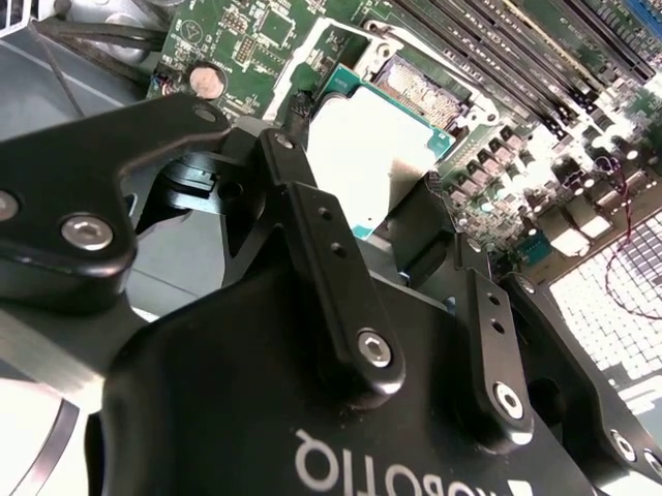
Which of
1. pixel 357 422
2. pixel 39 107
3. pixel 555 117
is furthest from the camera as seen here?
pixel 555 117

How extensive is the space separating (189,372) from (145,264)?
5.70 inches

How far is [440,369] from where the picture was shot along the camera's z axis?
8.6cm

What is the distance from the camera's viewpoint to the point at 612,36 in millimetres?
224

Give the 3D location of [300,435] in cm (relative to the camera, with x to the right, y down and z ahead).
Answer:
(-0.4, 2.8, 6.1)

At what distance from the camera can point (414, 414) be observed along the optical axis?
0.07 m

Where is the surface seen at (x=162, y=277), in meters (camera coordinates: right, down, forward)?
(-0.077, 0.014, 0.191)

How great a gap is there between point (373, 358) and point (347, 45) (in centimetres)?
21.5

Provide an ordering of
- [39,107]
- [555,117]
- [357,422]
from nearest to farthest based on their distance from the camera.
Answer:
[357,422], [39,107], [555,117]

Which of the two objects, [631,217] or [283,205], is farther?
[631,217]

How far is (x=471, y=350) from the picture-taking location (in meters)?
0.09

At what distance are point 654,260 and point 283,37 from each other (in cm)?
26.1

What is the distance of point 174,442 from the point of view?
5.3cm

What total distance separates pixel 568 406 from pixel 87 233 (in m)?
0.11

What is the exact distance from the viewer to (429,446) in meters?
0.07

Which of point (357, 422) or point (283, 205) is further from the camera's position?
point (283, 205)

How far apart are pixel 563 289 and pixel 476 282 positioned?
0.23 m

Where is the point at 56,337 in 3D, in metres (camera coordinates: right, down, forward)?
(-0.043, 0.014, 0.063)

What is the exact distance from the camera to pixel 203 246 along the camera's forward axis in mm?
223

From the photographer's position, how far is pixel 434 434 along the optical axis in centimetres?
7.2

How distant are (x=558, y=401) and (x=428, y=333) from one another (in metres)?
0.04

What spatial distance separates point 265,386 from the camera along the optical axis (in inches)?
2.55

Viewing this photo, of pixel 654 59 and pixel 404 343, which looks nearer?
pixel 404 343
